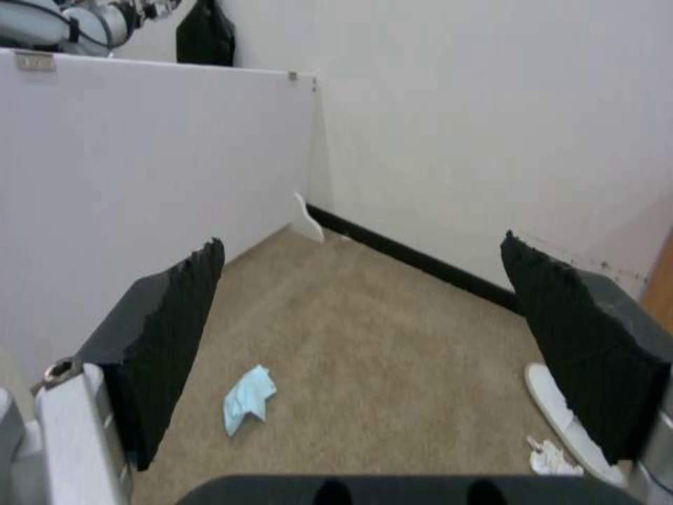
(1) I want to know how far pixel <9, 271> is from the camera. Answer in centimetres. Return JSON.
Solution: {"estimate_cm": 49.6}
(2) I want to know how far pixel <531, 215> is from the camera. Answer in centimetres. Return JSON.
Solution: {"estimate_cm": 102.7}
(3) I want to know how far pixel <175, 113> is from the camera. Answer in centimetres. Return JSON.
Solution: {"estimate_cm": 69.5}
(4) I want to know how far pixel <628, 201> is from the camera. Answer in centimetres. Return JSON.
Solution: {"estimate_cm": 91.8}
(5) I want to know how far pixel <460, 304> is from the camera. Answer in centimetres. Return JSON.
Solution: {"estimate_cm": 108.4}
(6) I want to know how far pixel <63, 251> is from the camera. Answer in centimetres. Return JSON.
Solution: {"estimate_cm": 55.7}
